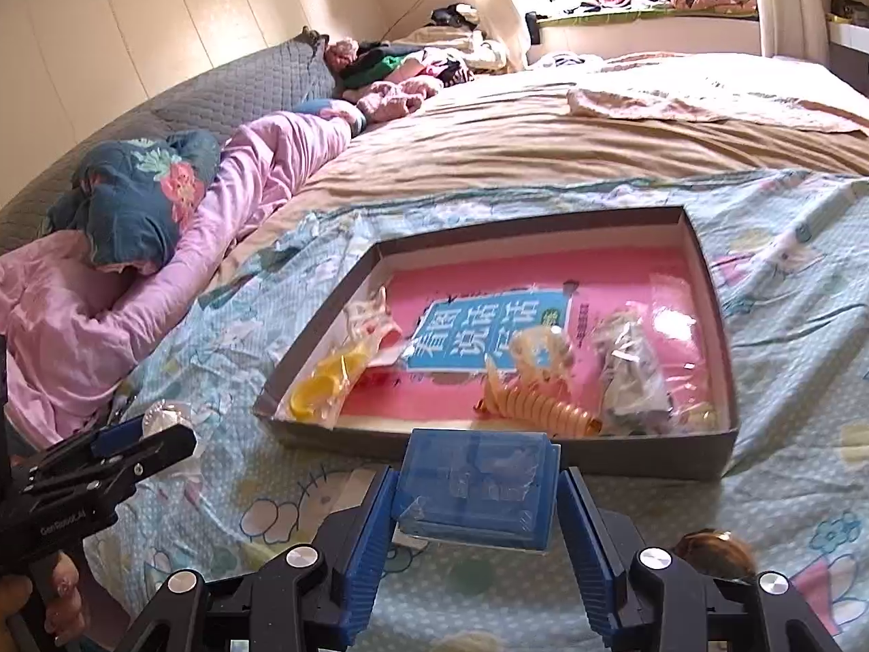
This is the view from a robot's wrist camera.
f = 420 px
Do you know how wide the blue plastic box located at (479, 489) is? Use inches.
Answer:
1.6
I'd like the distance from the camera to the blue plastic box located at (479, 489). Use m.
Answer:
0.104
